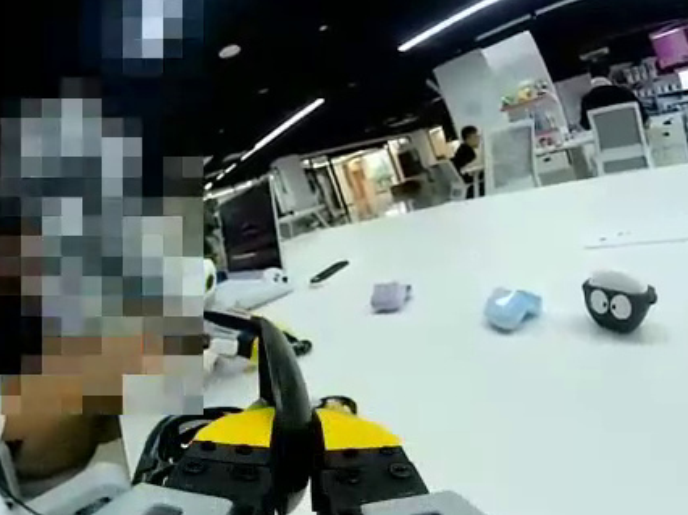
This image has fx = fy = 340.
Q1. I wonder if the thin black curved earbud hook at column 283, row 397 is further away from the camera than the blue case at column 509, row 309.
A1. No.

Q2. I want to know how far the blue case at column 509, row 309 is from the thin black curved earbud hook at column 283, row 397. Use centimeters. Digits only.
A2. 26.4

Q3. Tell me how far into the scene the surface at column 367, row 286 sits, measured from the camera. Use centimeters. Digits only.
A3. 59.7

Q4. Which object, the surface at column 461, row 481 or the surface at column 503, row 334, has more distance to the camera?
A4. surface at column 503, row 334

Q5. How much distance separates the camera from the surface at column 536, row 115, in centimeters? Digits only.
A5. 316.0

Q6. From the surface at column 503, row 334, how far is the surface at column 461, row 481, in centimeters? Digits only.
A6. 17.3

